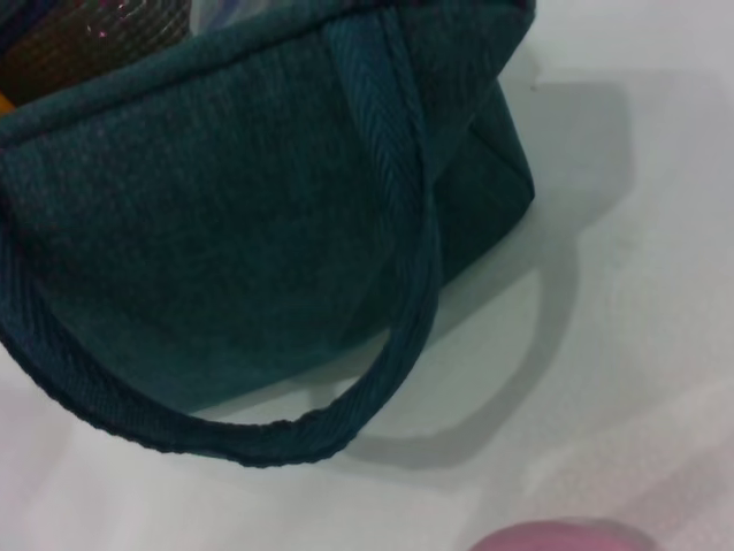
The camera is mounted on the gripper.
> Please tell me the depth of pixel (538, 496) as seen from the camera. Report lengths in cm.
26.0 centimetres
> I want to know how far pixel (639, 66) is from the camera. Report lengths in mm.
346 millimetres
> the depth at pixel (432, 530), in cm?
26.7 centimetres
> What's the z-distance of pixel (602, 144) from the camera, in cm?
33.0 centimetres
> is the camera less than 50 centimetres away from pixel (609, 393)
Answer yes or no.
Yes
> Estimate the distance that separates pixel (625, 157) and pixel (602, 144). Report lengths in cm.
1.4 centimetres
